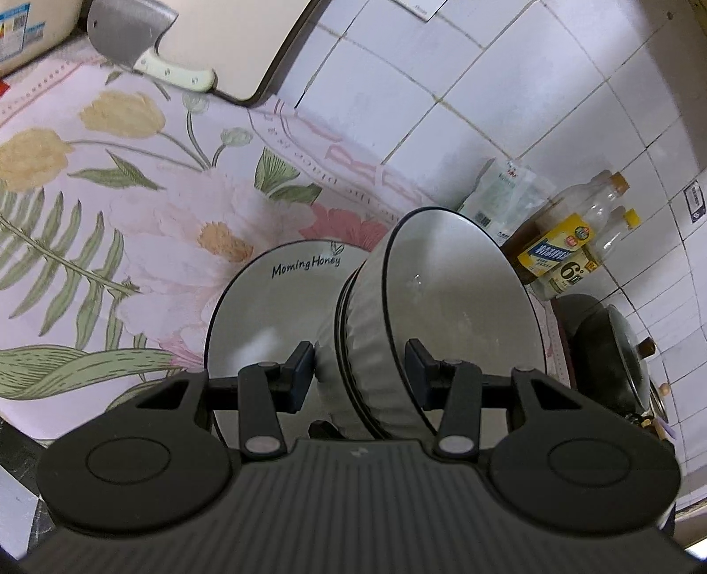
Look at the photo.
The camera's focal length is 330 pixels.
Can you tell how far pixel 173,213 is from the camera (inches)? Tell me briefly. The camera is 9.2 inches from pixel 173,213.
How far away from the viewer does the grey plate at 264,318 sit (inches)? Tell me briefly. The camera is 7.7 inches from the grey plate at 264,318.
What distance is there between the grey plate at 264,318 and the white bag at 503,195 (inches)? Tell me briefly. The distance is about 15.1 inches.
